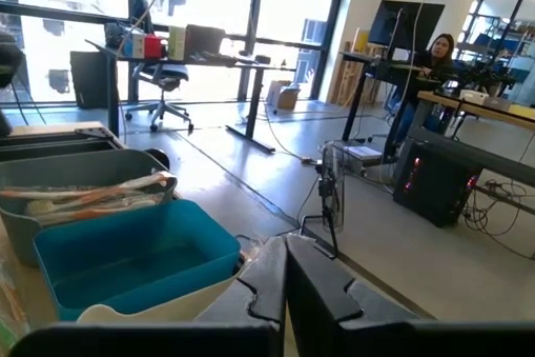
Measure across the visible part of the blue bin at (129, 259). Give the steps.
True size ≈ 20.6 cm
Opposite edges: (46, 280), (235, 239)
Apparent size = √((235 - 46)² + (280 - 239)²) = 193 px
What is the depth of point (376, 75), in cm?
289.5
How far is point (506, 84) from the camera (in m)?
3.101
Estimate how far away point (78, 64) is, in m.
3.041
